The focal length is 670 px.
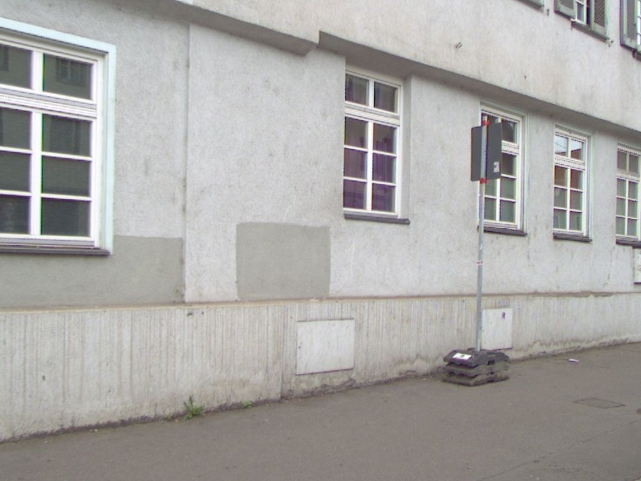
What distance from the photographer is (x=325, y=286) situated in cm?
708

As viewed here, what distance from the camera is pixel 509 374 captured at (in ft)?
26.5

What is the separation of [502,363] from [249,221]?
11.6 feet

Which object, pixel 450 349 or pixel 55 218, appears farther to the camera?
pixel 450 349

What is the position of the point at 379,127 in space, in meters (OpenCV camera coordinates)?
(0.71, -1.32, 8.27)

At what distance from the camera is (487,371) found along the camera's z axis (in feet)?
25.5

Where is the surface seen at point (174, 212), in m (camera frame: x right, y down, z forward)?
(-1.31, -0.24, 5.97)

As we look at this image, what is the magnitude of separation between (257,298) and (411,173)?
2729 mm

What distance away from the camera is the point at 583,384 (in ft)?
25.5

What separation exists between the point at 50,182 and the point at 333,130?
308cm

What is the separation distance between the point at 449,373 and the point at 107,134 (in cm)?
464

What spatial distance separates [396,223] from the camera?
25.9ft

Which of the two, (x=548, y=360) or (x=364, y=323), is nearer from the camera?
(x=364, y=323)

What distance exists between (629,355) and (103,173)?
8129 mm

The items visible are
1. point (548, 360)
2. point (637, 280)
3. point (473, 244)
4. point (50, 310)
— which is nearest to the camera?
point (50, 310)

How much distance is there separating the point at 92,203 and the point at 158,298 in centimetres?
96

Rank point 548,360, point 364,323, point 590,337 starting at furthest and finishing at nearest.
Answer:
point 590,337
point 548,360
point 364,323

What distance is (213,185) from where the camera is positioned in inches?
244

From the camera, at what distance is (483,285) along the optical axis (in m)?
9.07

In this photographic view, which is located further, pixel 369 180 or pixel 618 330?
pixel 618 330

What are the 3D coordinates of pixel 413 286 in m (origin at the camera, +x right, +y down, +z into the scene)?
(1.11, 0.54, 8.09)

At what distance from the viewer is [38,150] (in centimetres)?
526

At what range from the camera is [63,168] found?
541cm
